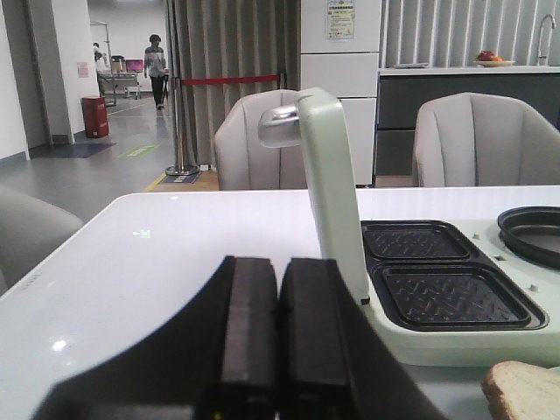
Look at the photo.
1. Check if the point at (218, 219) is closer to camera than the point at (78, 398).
no
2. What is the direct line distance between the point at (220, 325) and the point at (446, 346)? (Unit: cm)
The distance is about 32.2 cm.
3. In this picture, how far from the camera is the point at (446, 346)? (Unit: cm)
Maybe 35.2 cm.
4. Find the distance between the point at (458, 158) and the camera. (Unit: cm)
I'd say 137.8 cm.
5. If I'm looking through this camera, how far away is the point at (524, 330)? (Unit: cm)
35.2 cm from the camera.
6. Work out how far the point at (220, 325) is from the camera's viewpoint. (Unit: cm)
About 8.4 cm.
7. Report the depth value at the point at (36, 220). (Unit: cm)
Around 71.9 cm.
